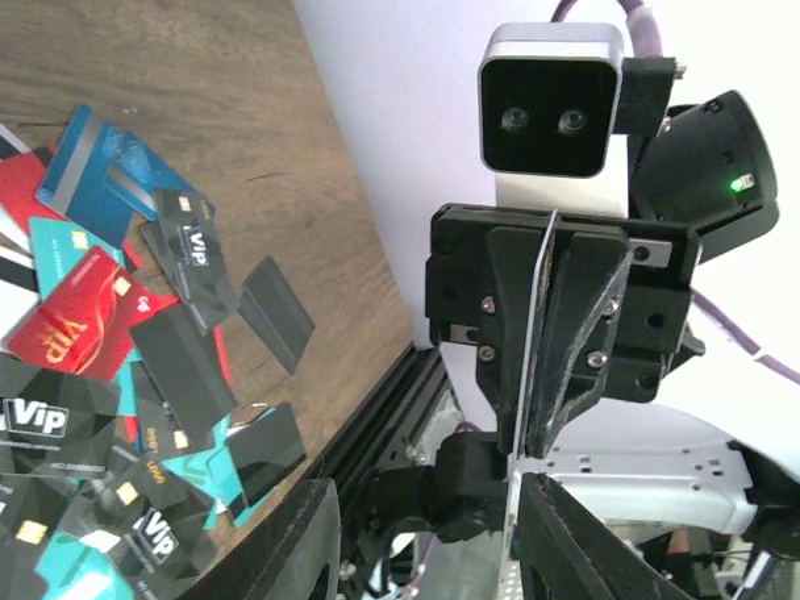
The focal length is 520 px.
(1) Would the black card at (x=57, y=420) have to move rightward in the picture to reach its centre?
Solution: Yes.
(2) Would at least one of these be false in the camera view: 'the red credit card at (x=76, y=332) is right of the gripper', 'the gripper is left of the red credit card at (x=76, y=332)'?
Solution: Yes.
